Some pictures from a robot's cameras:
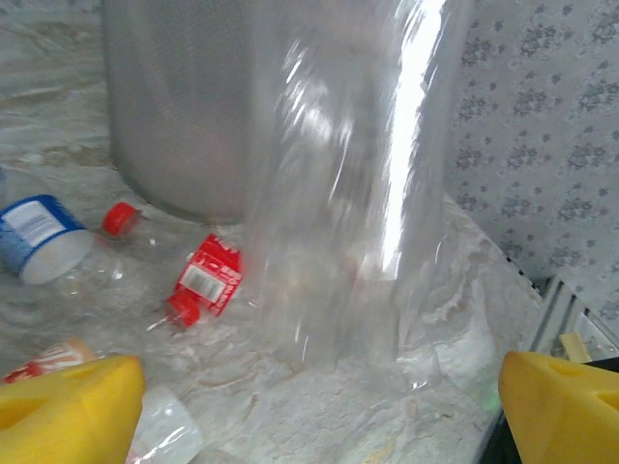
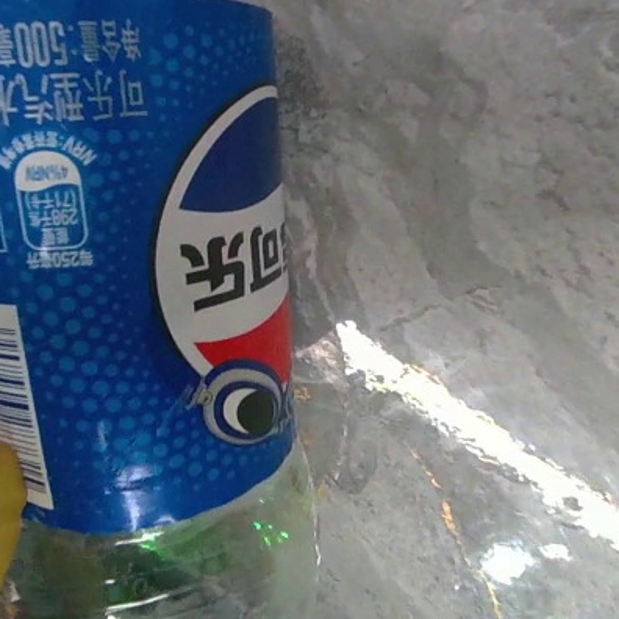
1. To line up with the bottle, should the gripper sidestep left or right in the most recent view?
left
